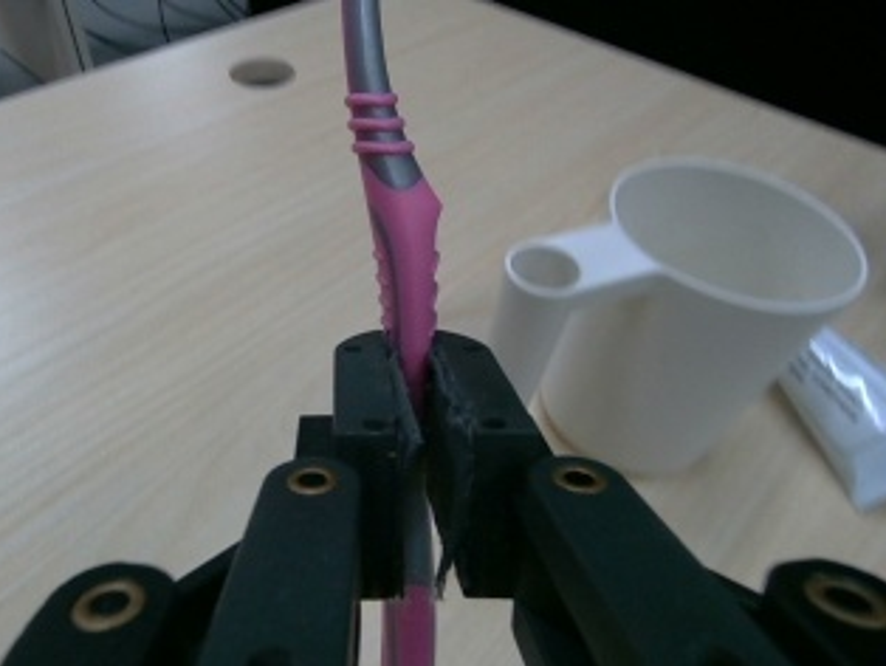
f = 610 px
- the white cup at pixel [698, 303] length: 4.6 in
